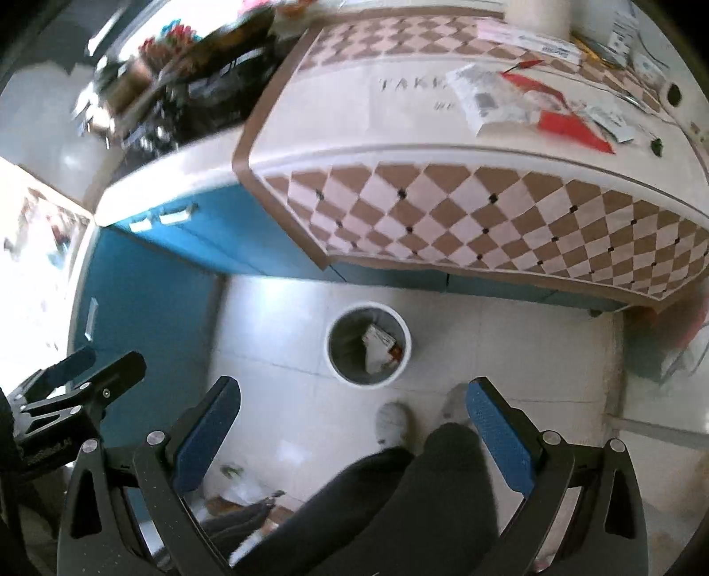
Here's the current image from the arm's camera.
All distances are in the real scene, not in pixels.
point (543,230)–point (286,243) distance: 56 centimetres
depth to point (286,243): 66 centimetres
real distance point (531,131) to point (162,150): 74 centimetres
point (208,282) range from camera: 115 centimetres
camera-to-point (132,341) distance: 75 centimetres
